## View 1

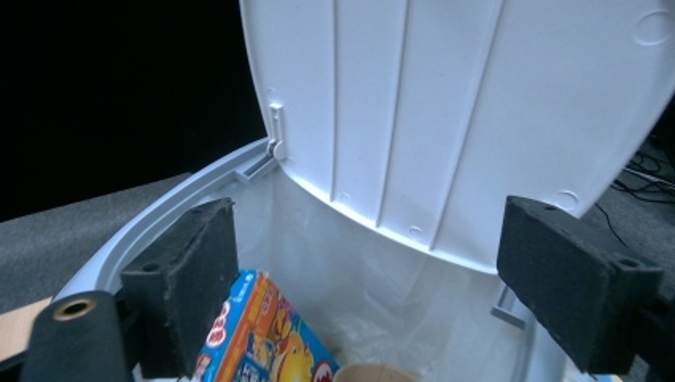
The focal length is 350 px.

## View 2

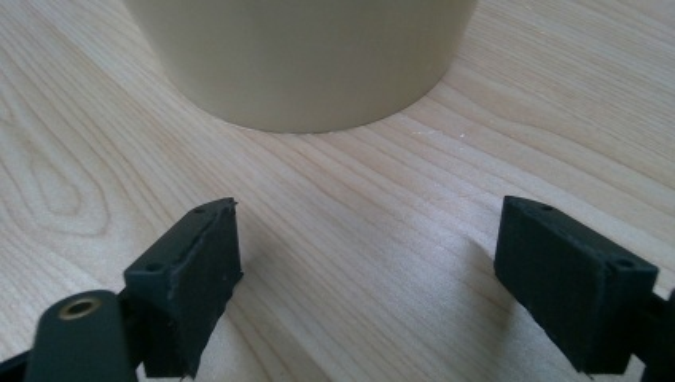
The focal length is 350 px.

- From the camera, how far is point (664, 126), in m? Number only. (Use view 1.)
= 1.537
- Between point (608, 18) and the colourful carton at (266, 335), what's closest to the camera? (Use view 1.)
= point (608, 18)
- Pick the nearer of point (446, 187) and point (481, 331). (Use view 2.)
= point (481, 331)
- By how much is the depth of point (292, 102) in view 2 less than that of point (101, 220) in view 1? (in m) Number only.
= 1.253
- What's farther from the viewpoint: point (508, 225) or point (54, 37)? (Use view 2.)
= point (54, 37)
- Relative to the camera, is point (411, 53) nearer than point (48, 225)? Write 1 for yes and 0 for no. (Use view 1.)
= 1
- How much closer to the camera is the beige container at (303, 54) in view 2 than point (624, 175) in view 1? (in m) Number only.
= 1.458
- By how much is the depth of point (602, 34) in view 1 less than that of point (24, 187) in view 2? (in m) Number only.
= 0.021
